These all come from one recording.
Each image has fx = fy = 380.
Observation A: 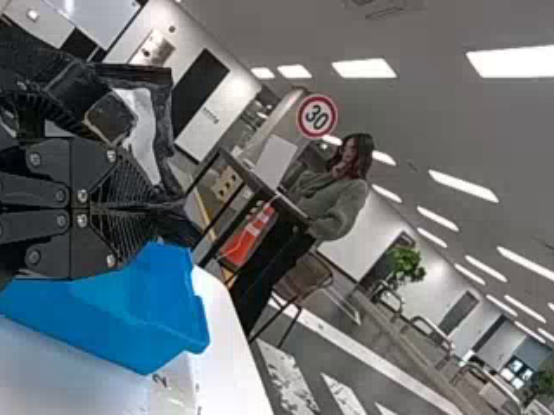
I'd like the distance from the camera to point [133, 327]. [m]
Depth: 0.37 m.
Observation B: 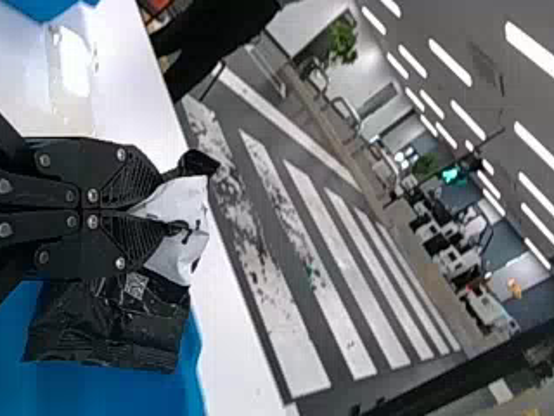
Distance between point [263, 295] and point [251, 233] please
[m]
approx 0.47 m
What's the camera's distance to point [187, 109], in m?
2.74 m, roughly.
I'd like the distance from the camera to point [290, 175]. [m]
Looks like 3.76 m.
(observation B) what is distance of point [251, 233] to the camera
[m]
I'd estimate 2.36 m.
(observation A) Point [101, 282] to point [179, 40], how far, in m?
Best guess: 7.01 m.
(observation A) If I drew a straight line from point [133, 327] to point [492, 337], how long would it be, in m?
I'd say 9.23 m.
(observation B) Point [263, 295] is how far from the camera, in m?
Somewhere near 2.02 m.
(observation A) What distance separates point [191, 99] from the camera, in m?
Roughly 6.72 m.
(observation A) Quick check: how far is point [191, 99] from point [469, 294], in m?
I get 6.93 m.
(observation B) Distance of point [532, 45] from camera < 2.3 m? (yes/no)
no
